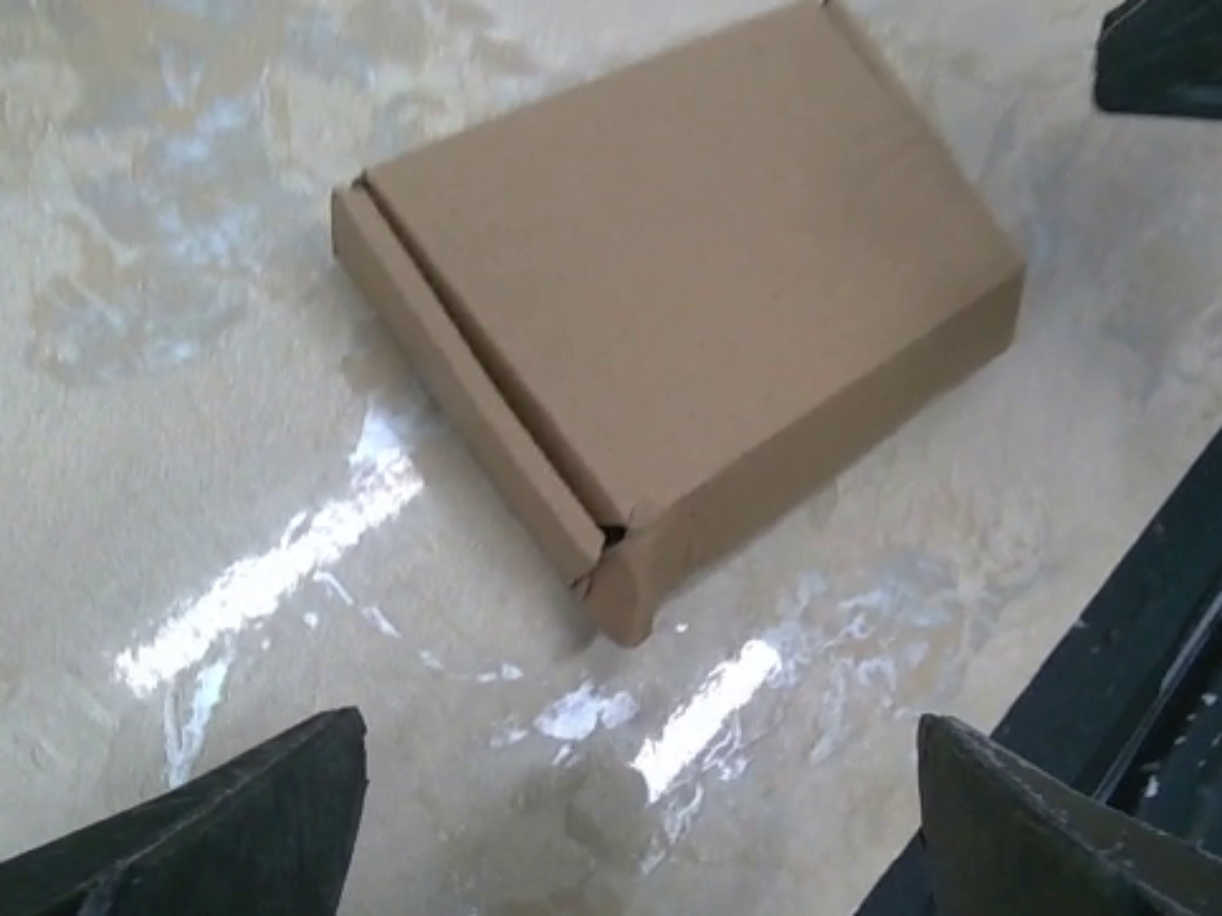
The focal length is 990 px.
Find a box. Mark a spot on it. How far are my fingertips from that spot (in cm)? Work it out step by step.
Where the fingertips would meet: pixel (637, 738), depth: about 14.8 cm
Box: pixel (671, 287), depth: about 19.3 cm
Forward = object depth - fingertip depth = 19.3 - 14.8 = 4.5 cm
Right of the fingertips: about 0.4 cm
Down from the fingertips: about -8.1 cm
Straight-line distance = sqrt(forward^2 + right^2 + down^2) = sqrt(4.5^2 + 0.4^2 + (-8.1)^2) = 9.3 cm
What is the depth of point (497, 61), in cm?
22.4
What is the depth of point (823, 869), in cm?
21.1
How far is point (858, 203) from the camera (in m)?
0.22
